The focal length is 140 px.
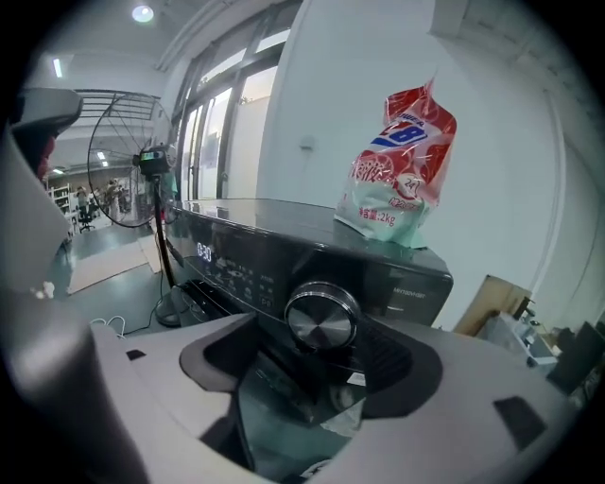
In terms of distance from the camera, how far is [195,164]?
192.1 cm

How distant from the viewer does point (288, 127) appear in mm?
849

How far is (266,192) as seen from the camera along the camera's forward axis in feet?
3.46

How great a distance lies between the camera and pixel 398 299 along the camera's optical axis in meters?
0.10

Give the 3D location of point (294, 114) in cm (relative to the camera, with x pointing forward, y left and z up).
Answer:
(80.9, 7.6, 91.5)

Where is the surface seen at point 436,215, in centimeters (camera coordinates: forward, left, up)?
(62.4, -73.1, 16.1)

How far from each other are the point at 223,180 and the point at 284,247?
6.986 ft

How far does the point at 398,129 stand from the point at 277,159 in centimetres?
97.9

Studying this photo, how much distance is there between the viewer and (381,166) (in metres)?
0.14

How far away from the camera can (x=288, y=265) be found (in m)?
0.13

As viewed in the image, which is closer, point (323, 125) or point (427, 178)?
point (427, 178)

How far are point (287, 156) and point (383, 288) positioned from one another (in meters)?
1.05

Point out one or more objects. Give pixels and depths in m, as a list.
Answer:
- lit display [204,251]: 0.180 m
- dial [321,319]: 0.107 m

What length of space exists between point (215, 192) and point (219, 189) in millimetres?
177

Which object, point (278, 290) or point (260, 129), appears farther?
point (260, 129)

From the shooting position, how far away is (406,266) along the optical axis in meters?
0.10

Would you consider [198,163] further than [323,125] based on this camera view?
Yes

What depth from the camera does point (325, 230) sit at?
16.5cm
